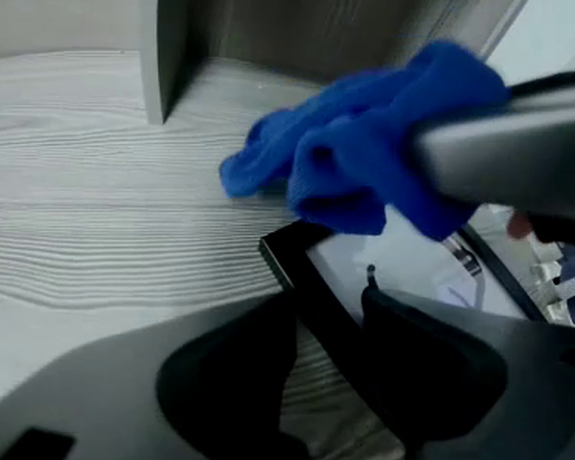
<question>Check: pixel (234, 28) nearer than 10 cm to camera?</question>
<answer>no</answer>
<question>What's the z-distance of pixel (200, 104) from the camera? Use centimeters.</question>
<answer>The camera is 17.5 cm from pixel (200, 104).</answer>
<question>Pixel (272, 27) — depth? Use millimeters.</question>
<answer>I'd say 201 mm.</answer>
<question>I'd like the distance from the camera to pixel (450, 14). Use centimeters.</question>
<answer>Roughly 13.7 cm from the viewpoint.</answer>
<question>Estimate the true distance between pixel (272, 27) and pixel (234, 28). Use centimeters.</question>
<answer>Around 4.1 cm.</answer>
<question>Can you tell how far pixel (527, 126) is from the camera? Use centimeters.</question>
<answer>Estimated at 3.0 cm.</answer>
